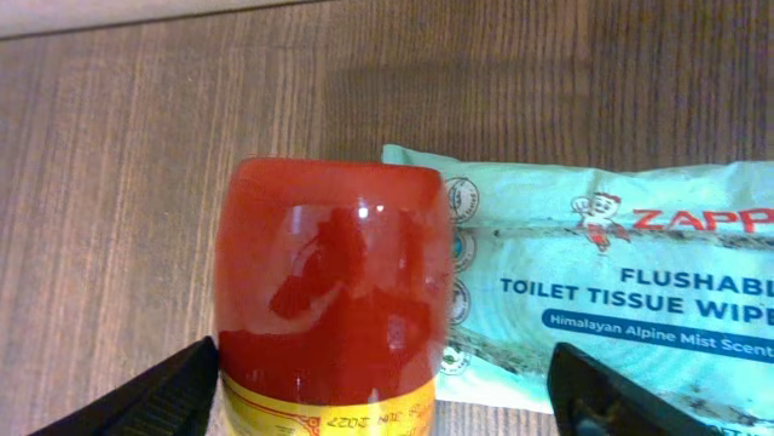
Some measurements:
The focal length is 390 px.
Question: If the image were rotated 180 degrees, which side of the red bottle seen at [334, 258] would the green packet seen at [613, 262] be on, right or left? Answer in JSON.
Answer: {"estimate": "left"}

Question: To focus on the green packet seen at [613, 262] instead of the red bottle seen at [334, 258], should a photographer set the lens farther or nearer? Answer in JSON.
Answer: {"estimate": "farther"}

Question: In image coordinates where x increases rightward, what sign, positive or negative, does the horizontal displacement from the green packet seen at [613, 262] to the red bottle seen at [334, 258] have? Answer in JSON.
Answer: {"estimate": "negative"}

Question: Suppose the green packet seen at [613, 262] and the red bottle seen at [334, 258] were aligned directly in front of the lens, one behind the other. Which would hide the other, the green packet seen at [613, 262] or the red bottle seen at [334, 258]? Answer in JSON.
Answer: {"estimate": "the red bottle"}

